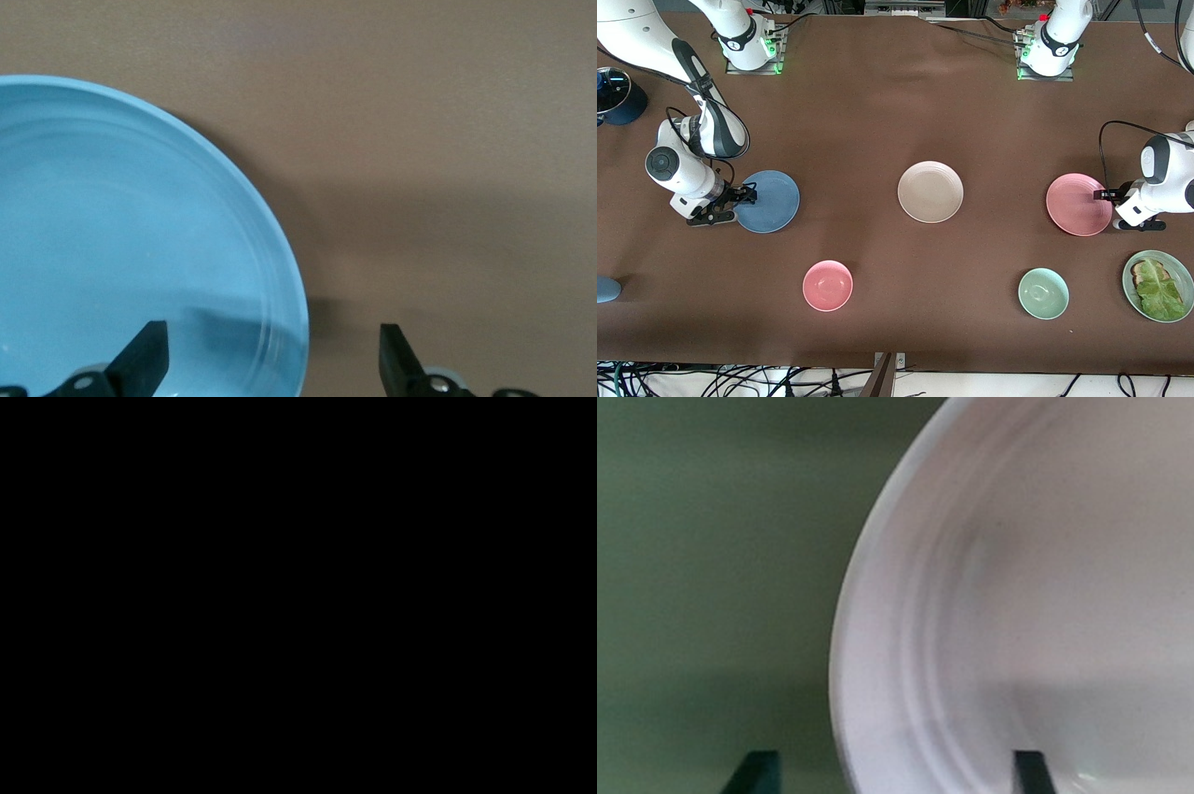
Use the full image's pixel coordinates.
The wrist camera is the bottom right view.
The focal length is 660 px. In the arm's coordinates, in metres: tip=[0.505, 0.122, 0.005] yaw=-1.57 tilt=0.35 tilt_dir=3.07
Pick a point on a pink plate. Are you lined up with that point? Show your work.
Pink plate: at (1183, 565)
Where the gripper would land: (893, 783)
Error right in the picture: about 0.068 m
Error up in the picture: about 0.056 m
Picture right, in the arm's axes = (cos(yaw), sin(yaw)) = (cos(-1.57), sin(-1.57)) = (0.001, -1.000)
Picture up, in the arm's axes = (-sin(yaw), cos(yaw)) = (1.000, 0.001)
Move = error right * picture right + error up * picture up = 0.068 * (0.001, -1.000) + 0.056 * (1.000, 0.001) = (0.056, -0.068) m
New position = tip + move = (0.505, 0.122) + (0.056, -0.068) = (0.561, 0.054) m
Distance to move = sqrt(0.056^2 + (-0.068)^2) = 0.088 m
Lined up (within 0.02 m)? 0.088 >= 0.02, so no
